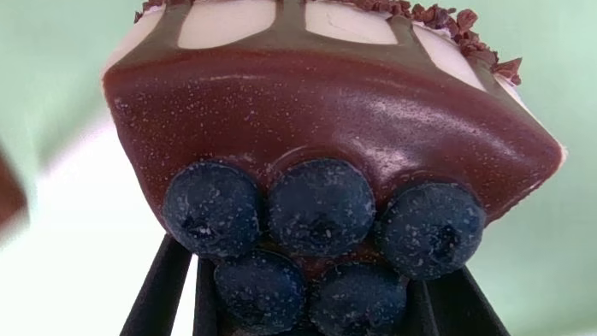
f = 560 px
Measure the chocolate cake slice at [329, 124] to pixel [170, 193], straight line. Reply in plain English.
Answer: Best guess: 25 millimetres.
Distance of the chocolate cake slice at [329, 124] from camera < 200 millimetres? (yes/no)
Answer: yes
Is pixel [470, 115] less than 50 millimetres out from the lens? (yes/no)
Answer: no
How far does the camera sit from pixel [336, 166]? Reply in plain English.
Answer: Estimated at 78 millimetres.
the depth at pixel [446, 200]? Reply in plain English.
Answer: 78 millimetres from the camera.
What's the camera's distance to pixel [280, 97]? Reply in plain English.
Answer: About 75 millimetres from the camera.
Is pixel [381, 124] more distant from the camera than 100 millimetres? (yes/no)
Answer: no
